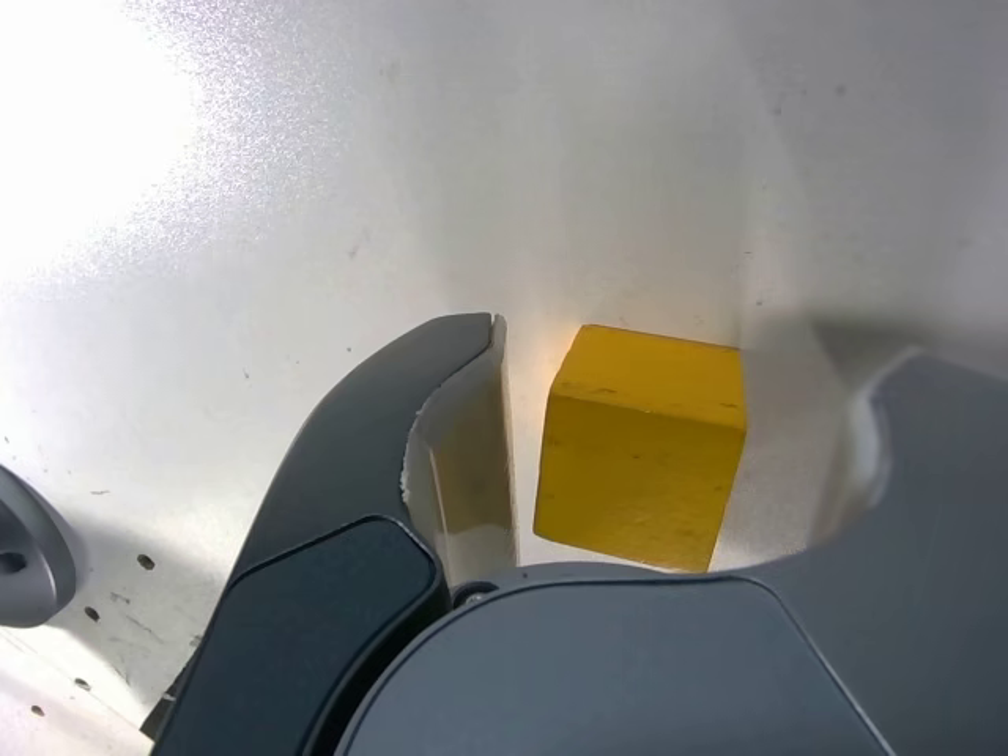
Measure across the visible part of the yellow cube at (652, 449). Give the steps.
Actual span: about 3.8 cm
Edge pixels: (546, 432), (737, 464)
Span in the image = sqrt((737 - 546)^2 + (464 - 432)^2) = 194 px
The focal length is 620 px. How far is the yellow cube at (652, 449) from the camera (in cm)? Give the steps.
Distance from the camera = focal length * actual span / span in the image = 620 * 3.8 / 194 = 12.1 cm
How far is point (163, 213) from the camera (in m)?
0.19
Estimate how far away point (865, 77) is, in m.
0.12
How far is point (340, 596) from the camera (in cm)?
6.6
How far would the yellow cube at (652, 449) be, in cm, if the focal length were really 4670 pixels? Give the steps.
Distance from the camera = focal length * actual span / span in the image = 4670 * 3.8 / 194 = 91.5 cm
